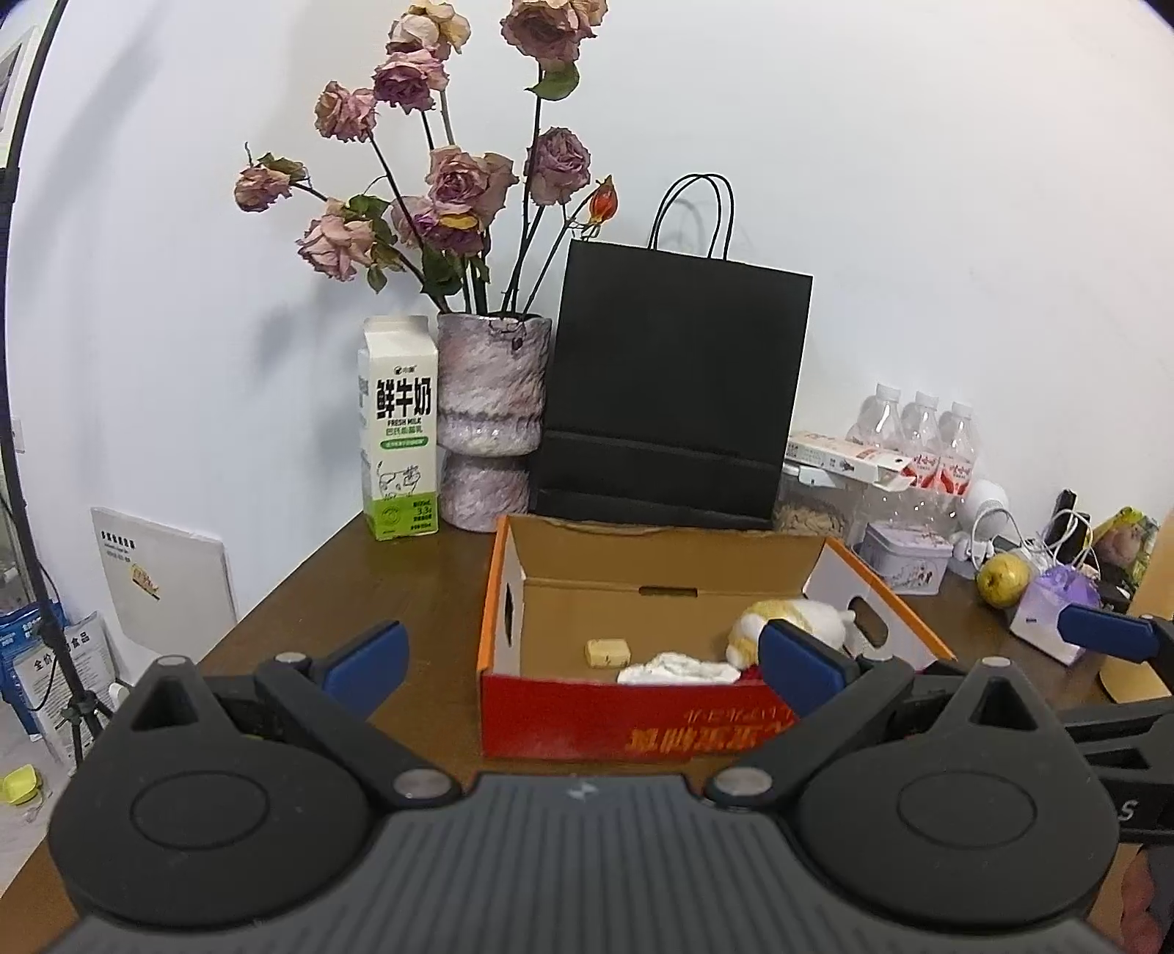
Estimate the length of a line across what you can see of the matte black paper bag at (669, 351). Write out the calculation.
Physical size ~ 24.8 cm
Edges: (558, 331), (797, 374)
Apparent size = sqrt((797 - 558)**2 + (374 - 331)**2) = 243 px
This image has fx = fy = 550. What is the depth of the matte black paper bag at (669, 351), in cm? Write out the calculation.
Depth = focal length * physical size / apparent size = 550 * 24.8 / 243 = 56.1 cm
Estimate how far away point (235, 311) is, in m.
0.665
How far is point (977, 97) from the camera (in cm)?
46.6
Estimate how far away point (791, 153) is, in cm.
54.3
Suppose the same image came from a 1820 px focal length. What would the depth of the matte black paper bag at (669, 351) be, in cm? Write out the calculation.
Depth = focal length * physical size / apparent size = 1820 * 24.8 / 243 = 185.7 cm
